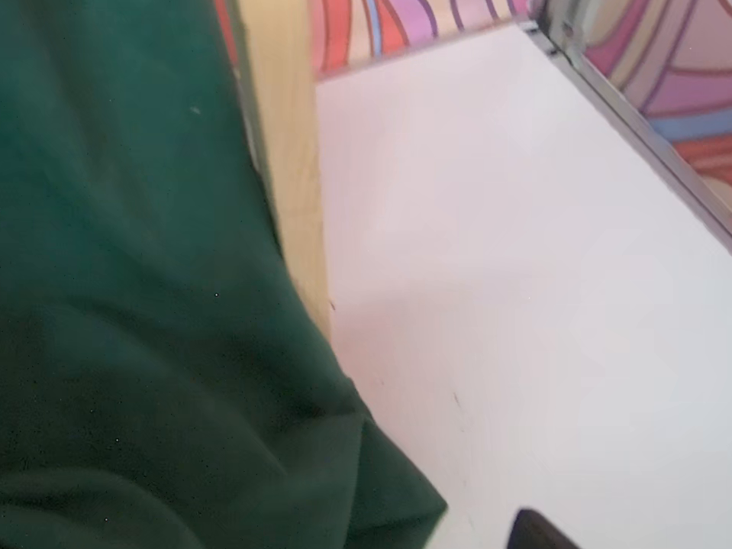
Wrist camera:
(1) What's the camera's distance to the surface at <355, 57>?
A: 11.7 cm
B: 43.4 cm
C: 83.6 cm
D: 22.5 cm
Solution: B
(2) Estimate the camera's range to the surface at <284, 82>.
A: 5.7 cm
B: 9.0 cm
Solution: B
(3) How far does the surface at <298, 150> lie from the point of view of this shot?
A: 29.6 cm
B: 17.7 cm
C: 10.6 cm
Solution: C
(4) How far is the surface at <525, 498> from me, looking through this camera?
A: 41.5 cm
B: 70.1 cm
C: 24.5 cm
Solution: C
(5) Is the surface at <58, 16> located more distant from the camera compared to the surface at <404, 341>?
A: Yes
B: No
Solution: B
